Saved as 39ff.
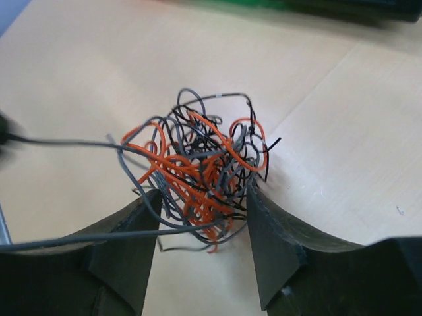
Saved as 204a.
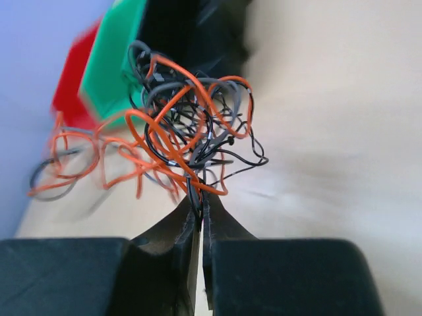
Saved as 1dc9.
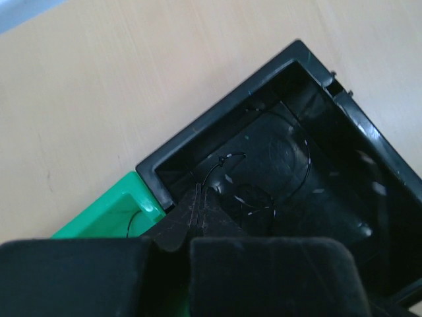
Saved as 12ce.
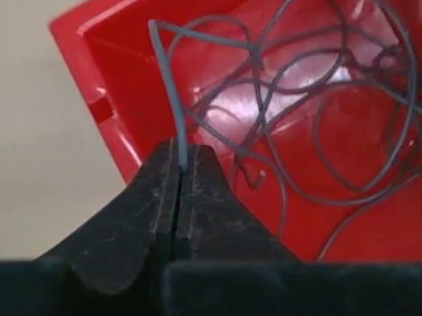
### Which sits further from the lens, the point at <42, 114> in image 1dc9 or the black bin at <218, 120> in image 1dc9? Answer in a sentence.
It's the point at <42, 114> in image 1dc9.

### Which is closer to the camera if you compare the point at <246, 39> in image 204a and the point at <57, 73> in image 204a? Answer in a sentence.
The point at <246, 39> in image 204a is in front.

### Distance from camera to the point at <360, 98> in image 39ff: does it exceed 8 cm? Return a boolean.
true

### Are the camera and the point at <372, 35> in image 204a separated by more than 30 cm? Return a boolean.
false

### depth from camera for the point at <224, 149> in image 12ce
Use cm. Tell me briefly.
Looks like 26.2 cm.

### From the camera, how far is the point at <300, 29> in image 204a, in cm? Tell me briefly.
24.9 cm from the camera.

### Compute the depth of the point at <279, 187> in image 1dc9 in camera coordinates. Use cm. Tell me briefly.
Estimated at 21.2 cm.

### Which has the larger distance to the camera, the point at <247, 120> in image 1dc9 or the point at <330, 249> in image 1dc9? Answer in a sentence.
That would be the point at <247, 120> in image 1dc9.

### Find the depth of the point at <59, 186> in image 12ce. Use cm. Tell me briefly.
28.5 cm from the camera.

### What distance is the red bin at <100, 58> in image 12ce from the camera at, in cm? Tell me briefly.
Somewhere near 19.7 cm.

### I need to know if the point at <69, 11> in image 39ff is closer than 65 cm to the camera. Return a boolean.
true

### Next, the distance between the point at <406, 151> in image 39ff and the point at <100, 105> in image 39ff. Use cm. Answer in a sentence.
I'd say 28.6 cm.

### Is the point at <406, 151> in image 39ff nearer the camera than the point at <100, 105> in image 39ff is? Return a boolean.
true

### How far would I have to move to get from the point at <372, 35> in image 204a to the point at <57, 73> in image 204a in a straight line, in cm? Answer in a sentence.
I get 71.8 cm.

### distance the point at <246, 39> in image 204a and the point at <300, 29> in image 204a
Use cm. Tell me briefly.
Roughly 6.4 cm.

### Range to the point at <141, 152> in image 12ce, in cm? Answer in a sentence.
Its depth is about 19.5 cm.

